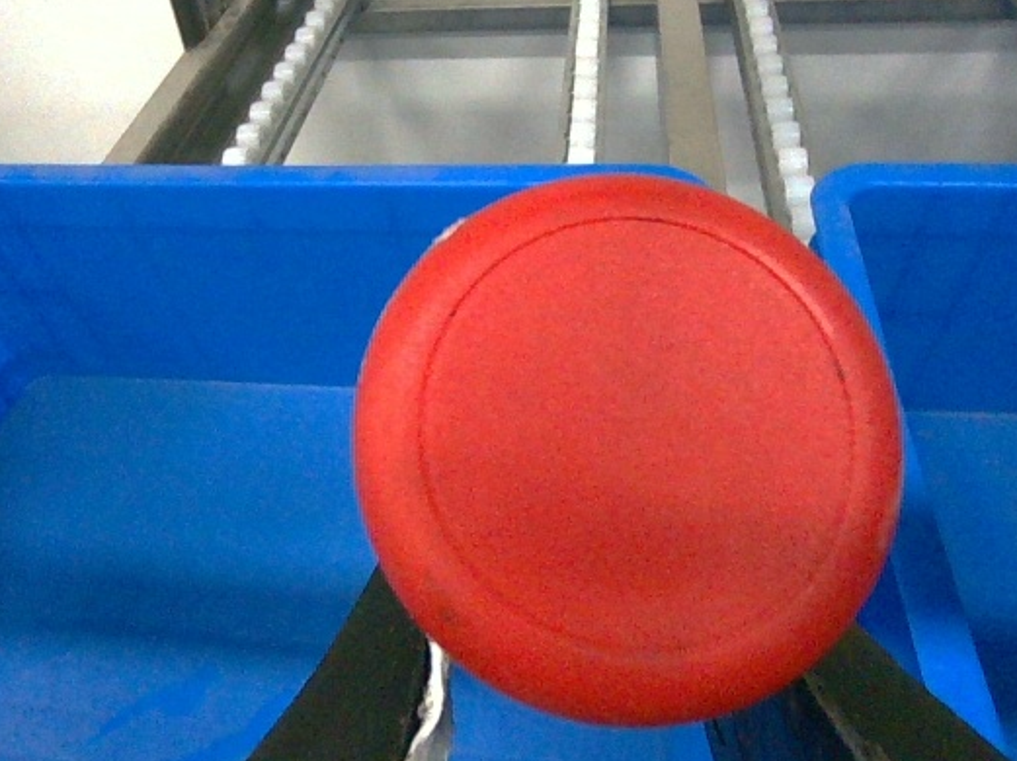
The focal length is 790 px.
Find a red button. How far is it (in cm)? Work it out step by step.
Location: (627, 445)
Edges: (628, 174), (628, 724)
Span in the image = 724 - 174 = 550 px
Real span ≈ 4.4 cm
Depth = focal length * real span / span in the image = 790 * 4.4 / 550 = 6.3 cm
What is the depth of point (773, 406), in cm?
6.2
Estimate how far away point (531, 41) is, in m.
0.99
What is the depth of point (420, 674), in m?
0.07
